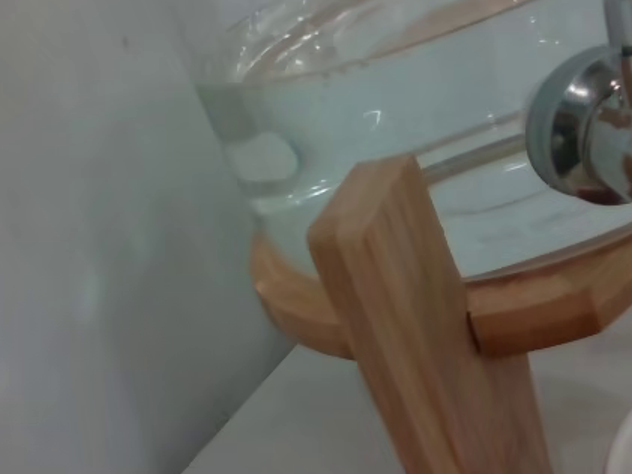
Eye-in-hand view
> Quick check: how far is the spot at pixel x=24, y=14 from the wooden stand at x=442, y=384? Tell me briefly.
approx 217 mm
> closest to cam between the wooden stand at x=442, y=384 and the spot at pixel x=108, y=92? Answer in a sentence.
The nearer one is the wooden stand at x=442, y=384.
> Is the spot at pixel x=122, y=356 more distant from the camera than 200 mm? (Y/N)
Y
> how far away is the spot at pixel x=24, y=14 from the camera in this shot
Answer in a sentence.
The depth is 328 mm.
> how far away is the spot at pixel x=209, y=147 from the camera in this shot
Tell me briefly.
Looks like 402 mm.
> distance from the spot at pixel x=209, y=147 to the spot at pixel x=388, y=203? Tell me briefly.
Roughly 227 mm.
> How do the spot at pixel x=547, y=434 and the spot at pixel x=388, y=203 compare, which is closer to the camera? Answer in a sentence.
That would be the spot at pixel x=388, y=203.
